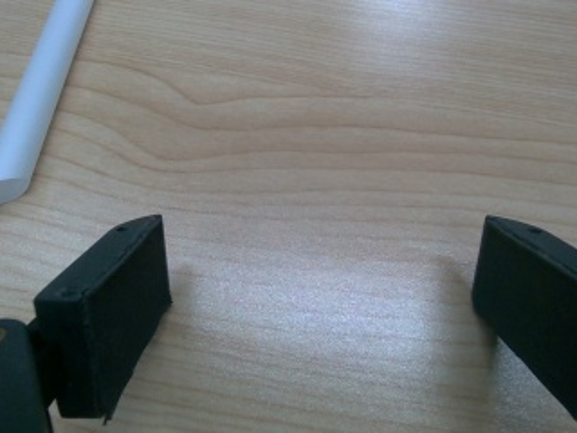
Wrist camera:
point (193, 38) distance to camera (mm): 151
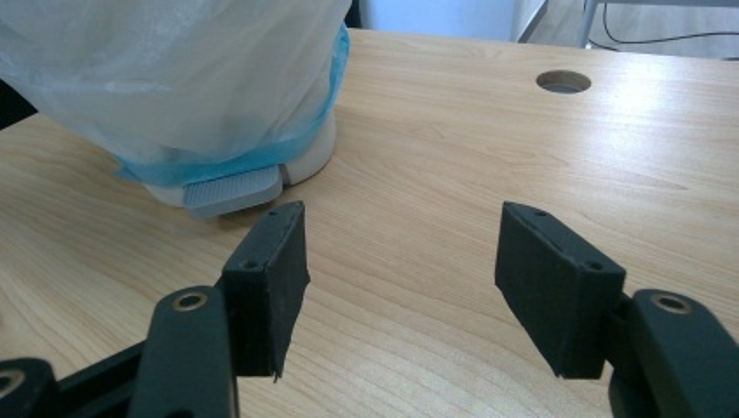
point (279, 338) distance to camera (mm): 77
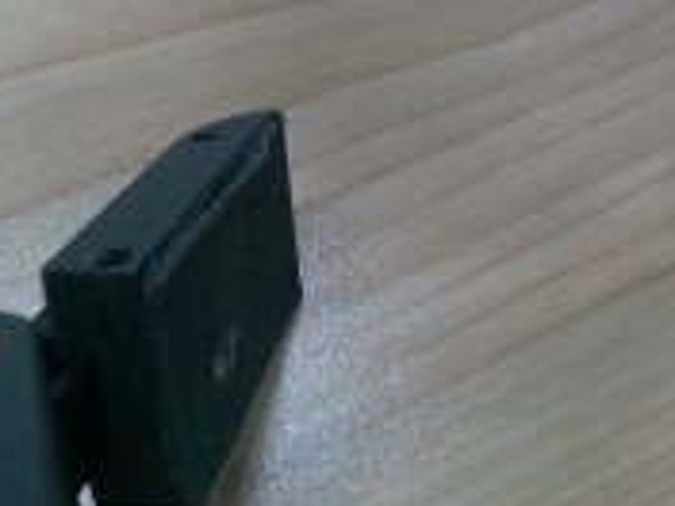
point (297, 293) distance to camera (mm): 110
